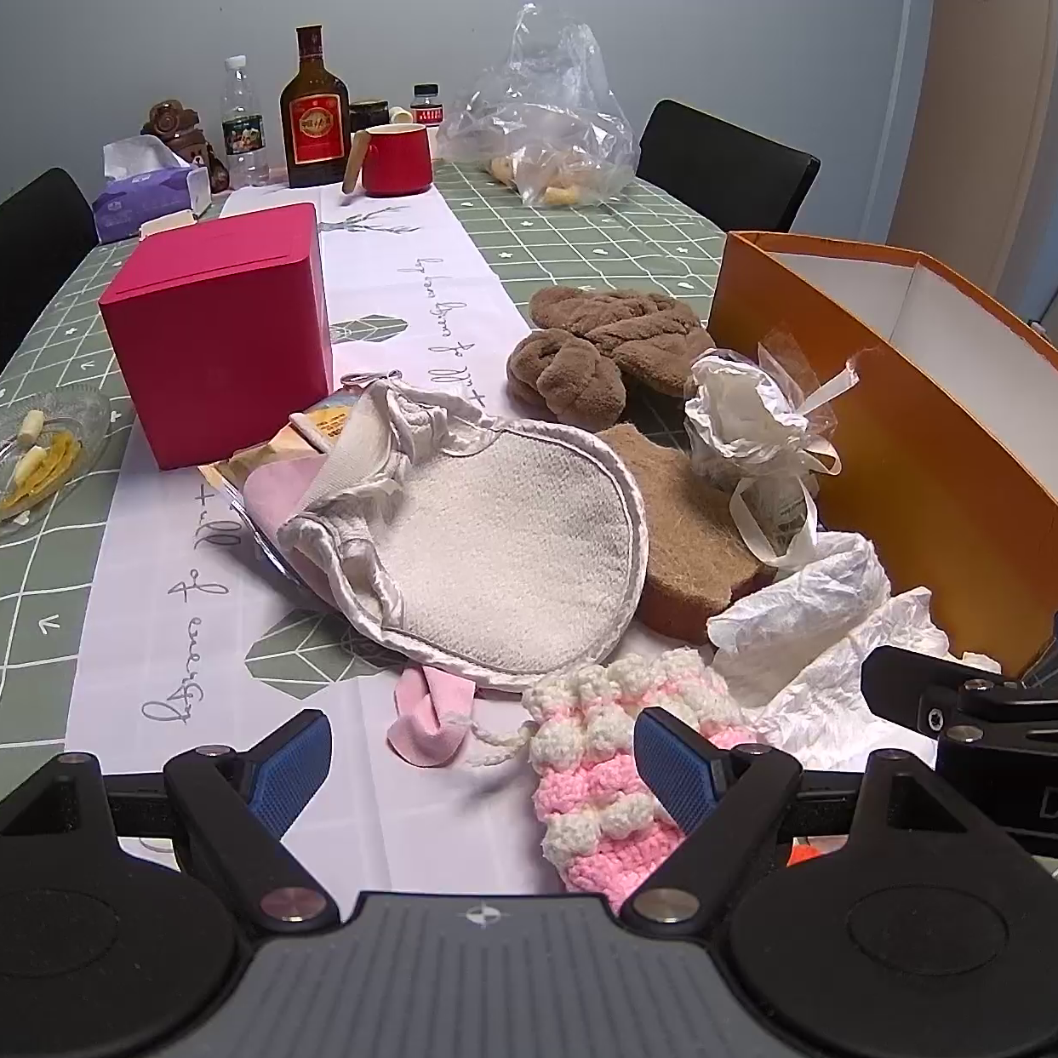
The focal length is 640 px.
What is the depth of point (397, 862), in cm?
20.9
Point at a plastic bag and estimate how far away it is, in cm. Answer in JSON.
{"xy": [548, 120], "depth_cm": 60.3}
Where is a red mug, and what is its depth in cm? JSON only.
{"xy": [399, 158], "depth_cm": 66.5}
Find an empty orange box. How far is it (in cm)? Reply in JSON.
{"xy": [930, 477], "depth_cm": 23.7}
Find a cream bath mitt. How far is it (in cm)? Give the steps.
Location: (514, 546)
Edges: (309, 474), (640, 599)
Size in the image = √((640 − 309)² + (599 − 474)²) = 354 px
True size ≈ 15.0 cm
Depth = focal length × true size / size in the image = 640 × 15.0 / 354 = 27.1 cm
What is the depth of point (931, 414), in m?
0.226
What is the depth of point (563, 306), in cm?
38.9
